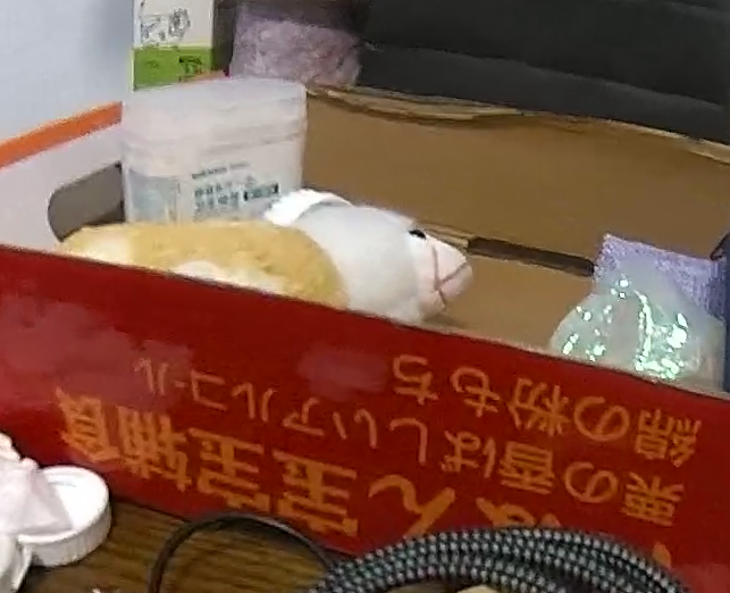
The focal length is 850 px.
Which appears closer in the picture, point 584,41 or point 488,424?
point 488,424

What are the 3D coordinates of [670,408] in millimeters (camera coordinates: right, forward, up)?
(54, 142, -19)

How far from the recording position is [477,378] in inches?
6.11

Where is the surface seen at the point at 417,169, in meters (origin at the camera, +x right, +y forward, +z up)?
(0.023, 0.391, 0.059)

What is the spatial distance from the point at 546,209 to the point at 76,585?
261 mm

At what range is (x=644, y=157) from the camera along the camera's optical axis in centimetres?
34.6

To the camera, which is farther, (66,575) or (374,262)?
(374,262)

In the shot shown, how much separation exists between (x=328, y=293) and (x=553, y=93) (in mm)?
375

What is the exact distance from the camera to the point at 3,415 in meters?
0.220

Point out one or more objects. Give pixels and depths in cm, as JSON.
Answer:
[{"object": "box", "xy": [509, 442], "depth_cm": 15.8}]

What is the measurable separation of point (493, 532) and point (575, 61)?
446 mm

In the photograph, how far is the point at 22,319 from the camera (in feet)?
0.654

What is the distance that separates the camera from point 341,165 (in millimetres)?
406

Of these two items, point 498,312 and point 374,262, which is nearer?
point 374,262

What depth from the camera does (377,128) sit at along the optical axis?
0.392 meters

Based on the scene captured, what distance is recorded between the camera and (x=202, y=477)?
0.197m

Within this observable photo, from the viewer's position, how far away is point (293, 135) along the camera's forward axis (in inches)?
12.07

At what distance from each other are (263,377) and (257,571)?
52 mm
